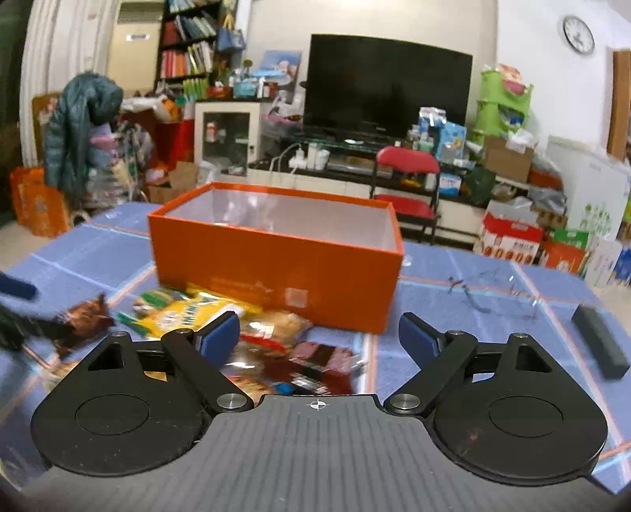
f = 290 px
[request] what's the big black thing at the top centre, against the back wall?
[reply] a flat-screen TV
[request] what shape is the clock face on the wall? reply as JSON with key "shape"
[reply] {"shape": "round"}
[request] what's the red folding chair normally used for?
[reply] sitting on
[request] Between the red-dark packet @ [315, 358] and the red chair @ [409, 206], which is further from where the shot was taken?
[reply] red chair
